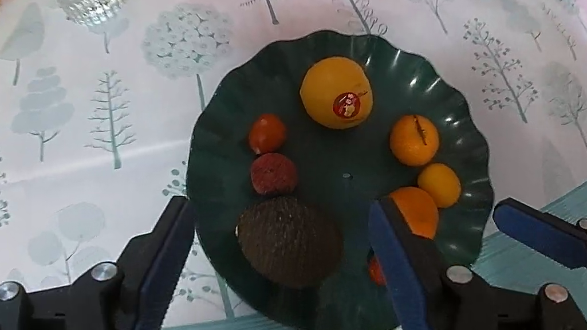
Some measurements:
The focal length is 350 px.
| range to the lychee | 0.245 m |
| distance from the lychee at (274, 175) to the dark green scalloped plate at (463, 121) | 0.171 m |
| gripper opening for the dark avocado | 0.072 m |
